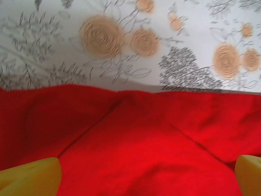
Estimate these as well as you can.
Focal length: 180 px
Ignoring sideways offset, the red t-shirt seen at (148, 158) is ahead of the fingertips along the gripper's axis by 47 millimetres.
